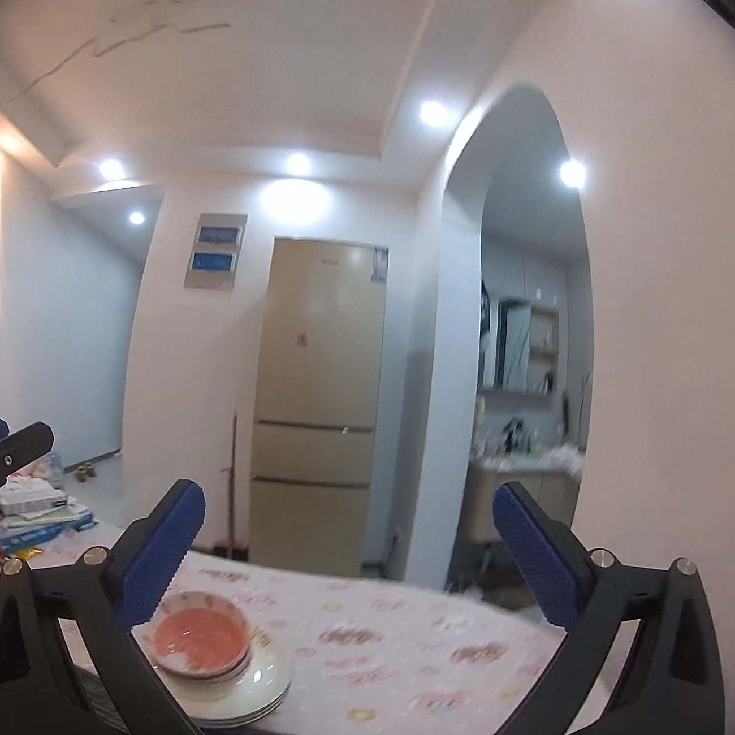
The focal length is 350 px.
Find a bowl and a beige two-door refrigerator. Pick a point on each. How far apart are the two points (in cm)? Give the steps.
Bowl: at (200, 634), depth ~ 30.0 cm
Beige two-door refrigerator: at (322, 333), depth ~ 144.8 cm
Offset in the image plane ~ 50.2 cm
Depth offset = 144.8 - 30.0 = 114.8 cm
Total distance = sqrt(offset in the image plane**2 + depth offset**2) = sqrt(50.2**2 + 114.8**2) = 125.3 cm
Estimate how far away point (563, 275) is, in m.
2.19
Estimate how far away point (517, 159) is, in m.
1.37
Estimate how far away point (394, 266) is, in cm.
203.2
